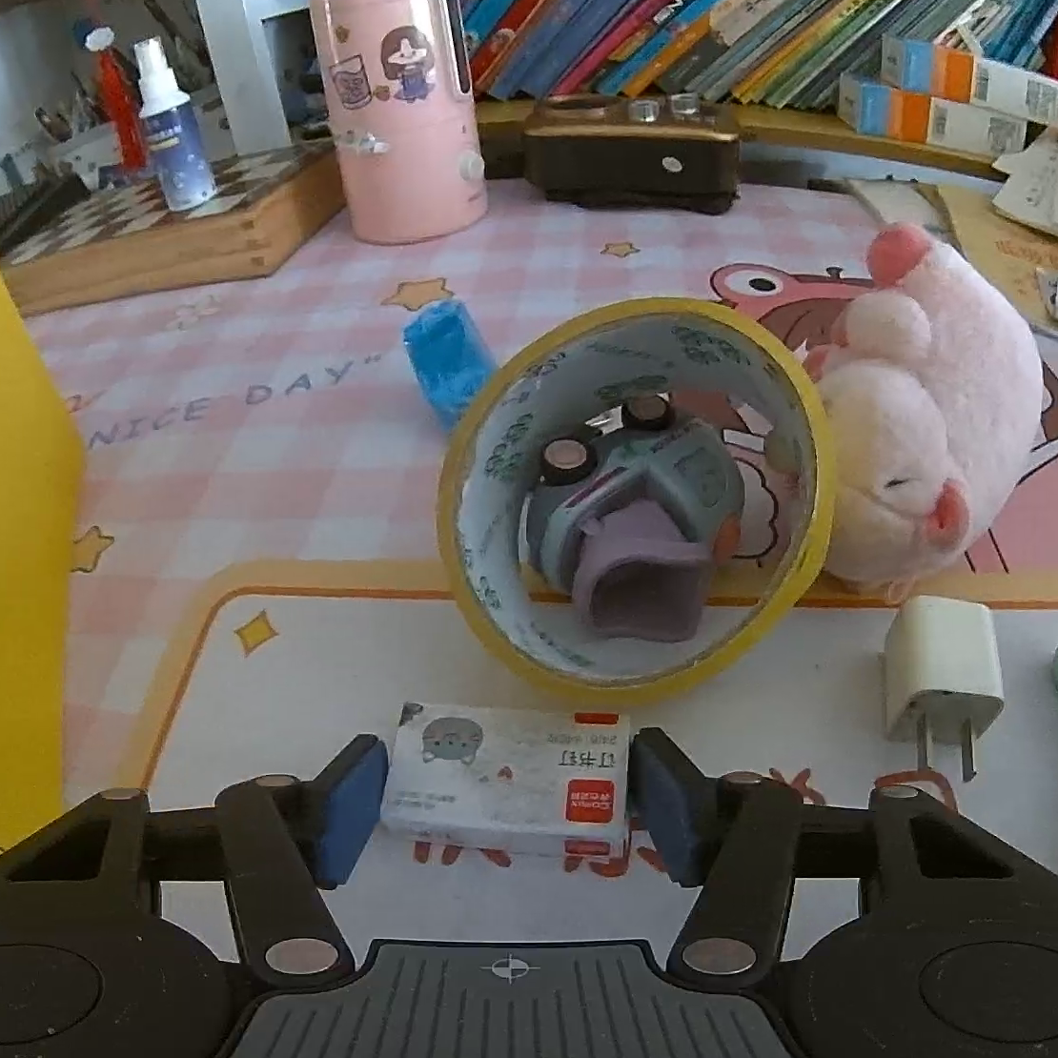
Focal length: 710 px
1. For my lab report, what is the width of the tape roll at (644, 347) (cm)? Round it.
The physical width of the tape roll at (644, 347) comes out to 9 centimeters.
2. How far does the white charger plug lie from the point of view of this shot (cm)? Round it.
The white charger plug has a depth from the camera of 14 centimeters.
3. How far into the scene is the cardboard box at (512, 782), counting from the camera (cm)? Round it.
Measured from the camera, the cardboard box at (512, 782) is 15 centimeters away.
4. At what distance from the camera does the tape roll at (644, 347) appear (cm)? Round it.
The camera's distance to the tape roll at (644, 347) comes out to 16 centimeters.
